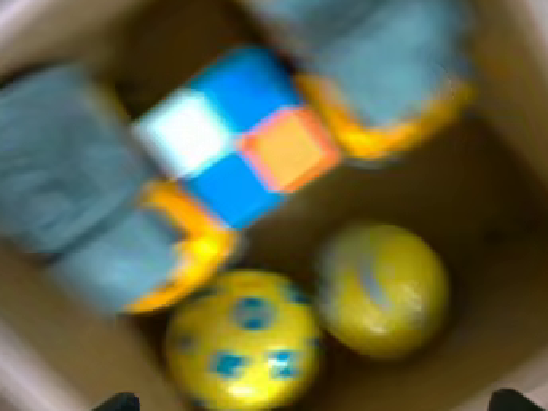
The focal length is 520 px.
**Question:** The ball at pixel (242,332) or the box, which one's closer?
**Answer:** the ball

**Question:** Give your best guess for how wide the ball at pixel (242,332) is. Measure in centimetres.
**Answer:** around 6.3 centimeters

